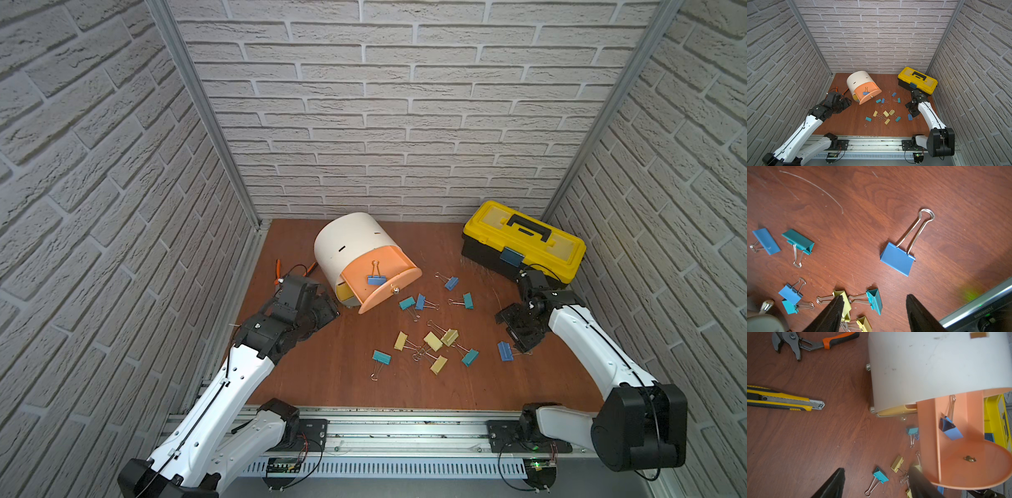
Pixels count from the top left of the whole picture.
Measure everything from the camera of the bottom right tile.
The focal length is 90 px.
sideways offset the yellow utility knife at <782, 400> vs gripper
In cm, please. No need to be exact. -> left by 19
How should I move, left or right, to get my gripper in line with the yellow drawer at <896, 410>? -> right
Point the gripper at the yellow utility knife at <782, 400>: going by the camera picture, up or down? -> up
